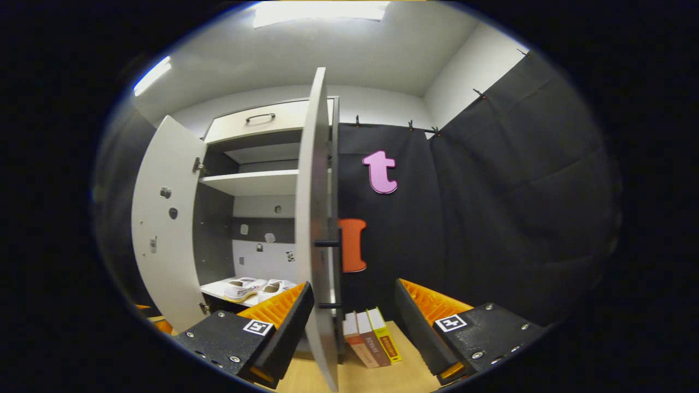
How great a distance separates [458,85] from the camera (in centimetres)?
109.5

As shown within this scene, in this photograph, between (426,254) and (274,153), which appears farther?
(426,254)

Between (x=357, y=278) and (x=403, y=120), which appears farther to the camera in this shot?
(x=403, y=120)

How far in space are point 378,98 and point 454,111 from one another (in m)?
0.87

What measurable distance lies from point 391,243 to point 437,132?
88.1 cm

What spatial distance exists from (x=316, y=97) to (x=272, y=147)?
46.6 centimetres

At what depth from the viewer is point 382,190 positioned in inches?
36.39

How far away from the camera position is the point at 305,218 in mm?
173

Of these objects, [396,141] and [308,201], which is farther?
[396,141]

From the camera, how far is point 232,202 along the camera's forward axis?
689 mm

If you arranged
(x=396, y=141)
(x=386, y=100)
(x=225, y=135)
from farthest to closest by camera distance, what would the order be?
(x=386, y=100), (x=396, y=141), (x=225, y=135)

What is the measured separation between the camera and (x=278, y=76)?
4.662ft

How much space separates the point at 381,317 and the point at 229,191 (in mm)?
807

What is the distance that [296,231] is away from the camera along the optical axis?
0.17 meters

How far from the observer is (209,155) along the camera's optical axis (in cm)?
48.7

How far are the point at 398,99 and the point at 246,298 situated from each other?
7.632 ft

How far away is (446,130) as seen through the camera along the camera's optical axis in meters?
0.91

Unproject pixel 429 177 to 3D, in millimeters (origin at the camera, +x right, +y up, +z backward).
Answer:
(463, 156, -933)

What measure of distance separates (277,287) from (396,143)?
1054mm

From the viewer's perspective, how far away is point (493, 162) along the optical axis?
22.83 inches

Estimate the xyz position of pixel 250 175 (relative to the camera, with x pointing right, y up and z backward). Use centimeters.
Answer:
(-30.1, 8.7, -46.5)

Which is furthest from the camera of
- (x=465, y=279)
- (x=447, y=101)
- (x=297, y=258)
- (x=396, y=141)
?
(x=447, y=101)

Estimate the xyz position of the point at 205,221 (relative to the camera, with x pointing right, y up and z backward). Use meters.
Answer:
(-0.544, -0.090, -0.485)
